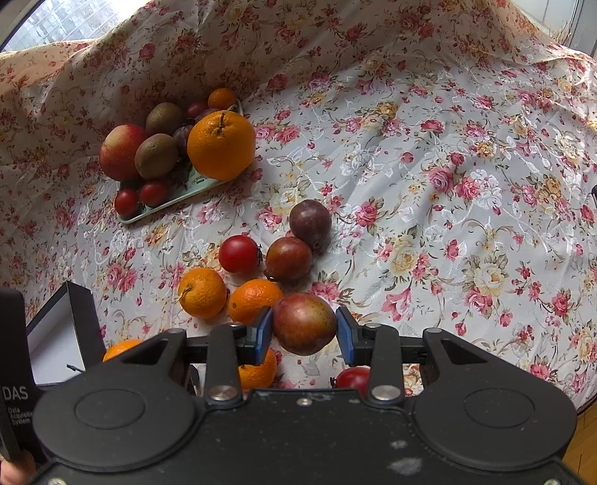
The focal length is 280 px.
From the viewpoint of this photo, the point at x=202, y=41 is 24 centimeters away.
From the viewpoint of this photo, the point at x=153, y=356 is 7 centimeters away.
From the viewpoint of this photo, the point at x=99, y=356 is 21 centimeters away.
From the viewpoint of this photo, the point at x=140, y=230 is 28 centimeters away.
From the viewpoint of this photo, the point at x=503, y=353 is 17 centimeters away.
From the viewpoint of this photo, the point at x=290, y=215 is 23 centimeters away.
